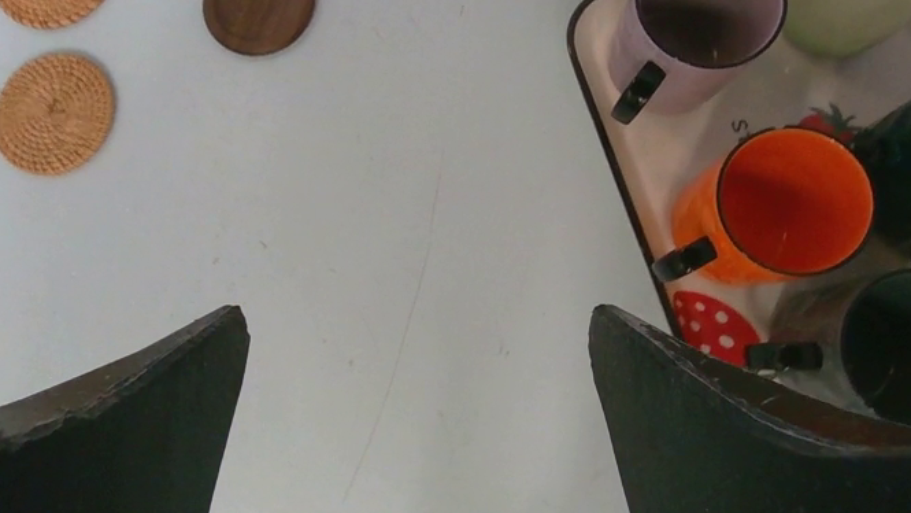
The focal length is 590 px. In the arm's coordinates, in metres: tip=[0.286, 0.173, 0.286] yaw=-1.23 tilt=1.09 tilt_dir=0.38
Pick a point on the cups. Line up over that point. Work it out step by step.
Cups: pixel (792, 199)
Going straight down, the gripper lands at: (452, 351)
Error right in the image ≈ 0.230 m
Error up in the image ≈ 0.097 m
Image right, in the arm's axes = (cos(yaw), sin(yaw)) = (cos(-1.23), sin(-1.23)) = (0.334, -0.942)
Image up, in the arm's axes = (-sin(yaw), cos(yaw)) = (0.942, 0.334)
Move = error right × image right + error up × image up = 0.230 × (0.334, -0.942) + 0.097 × (0.942, 0.334) = (0.168, -0.184) m
Target = tip + move = (0.286, 0.173) + (0.168, -0.184) = (0.454, -0.011) m
Length of the move = √(0.168² + (-0.184)²) = 0.249 m
Lined up before the move (within 0.02 m)? 0.249 ≥ 0.02, so no
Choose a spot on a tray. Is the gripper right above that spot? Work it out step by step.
Tray: pixel (778, 93)
Going straight down, the gripper lands at: (452, 351)
Error right in the image ≈ 0.241 m
Error up in the image ≈ 0.183 m
Image right, in the arm's axes = (cos(yaw), sin(yaw)) = (cos(-1.23), sin(-1.23)) = (0.334, -0.942)
Image up, in the arm's axes = (-sin(yaw), cos(yaw)) = (0.942, 0.334)
Move = error right × image right + error up × image up = 0.241 × (0.334, -0.942) + 0.183 × (0.942, 0.334) = (0.253, -0.166) m
Target = tip + move = (0.286, 0.173) + (0.253, -0.166) = (0.539, 0.007) m
Length of the move = √(0.253² + (-0.166)²) = 0.303 m
Lined up (within 0.02 m)? 0.303 ≥ 0.02, so no
